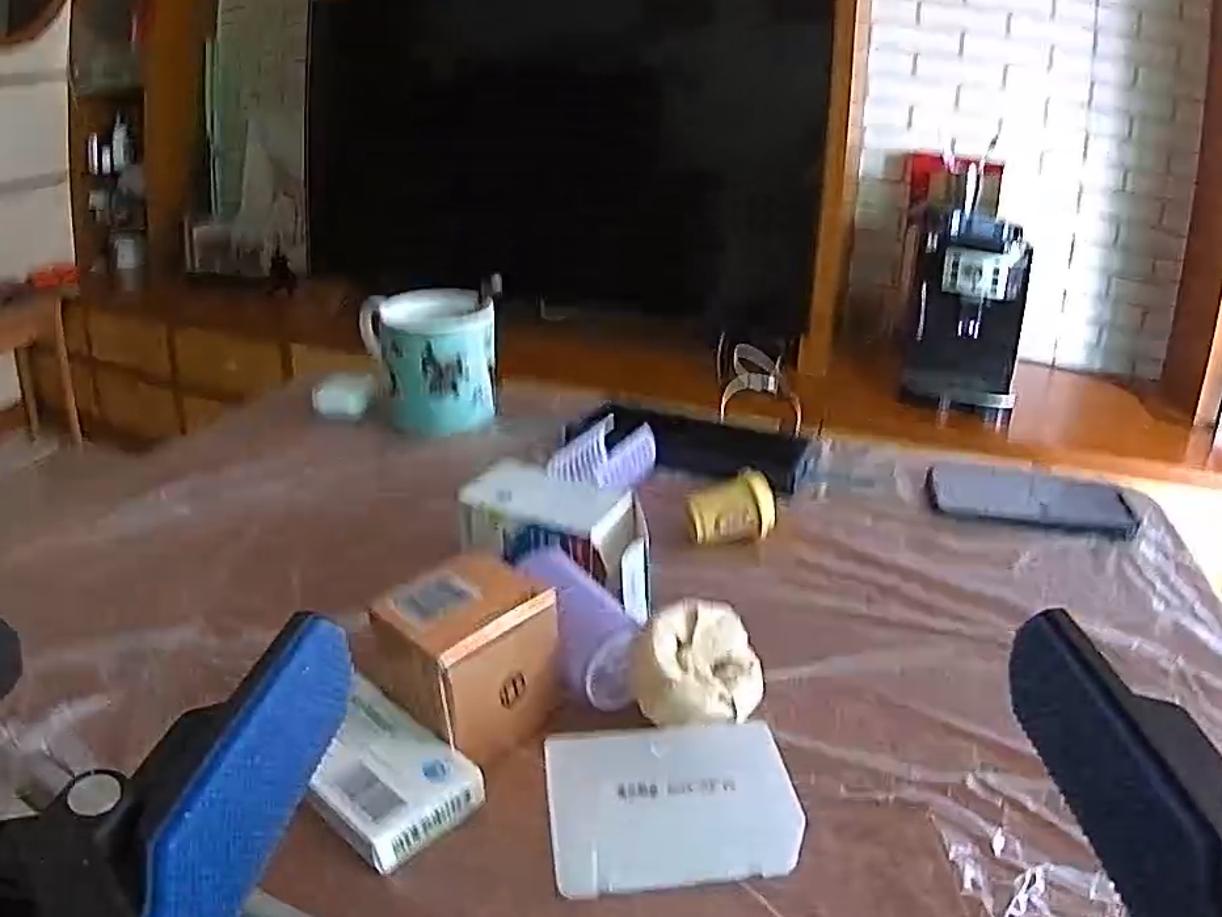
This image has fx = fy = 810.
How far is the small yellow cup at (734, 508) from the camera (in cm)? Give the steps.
Physical size ≈ 5.0 cm
Edge pixels: (684, 513), (777, 504)
Size in pixels = √((777 − 684)² + (513 − 504)²) = 93 px
Distance = focal length × physical size ÷ size in pixels = 810 × 5.0 ÷ 93 = 43.5 cm
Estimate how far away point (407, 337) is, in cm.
51.1
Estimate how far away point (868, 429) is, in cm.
135.2
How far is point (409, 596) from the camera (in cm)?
27.9
